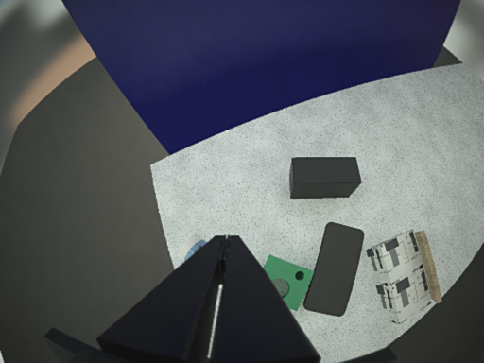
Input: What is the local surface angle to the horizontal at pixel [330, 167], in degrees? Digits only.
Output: 0
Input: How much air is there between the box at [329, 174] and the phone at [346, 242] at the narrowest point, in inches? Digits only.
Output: 1.8
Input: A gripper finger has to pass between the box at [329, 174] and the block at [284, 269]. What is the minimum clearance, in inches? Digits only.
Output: 4.2
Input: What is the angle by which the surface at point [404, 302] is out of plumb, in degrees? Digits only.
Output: 90
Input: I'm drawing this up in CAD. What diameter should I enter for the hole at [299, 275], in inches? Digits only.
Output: 0.6
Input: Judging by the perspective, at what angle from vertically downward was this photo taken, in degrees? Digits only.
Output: 26
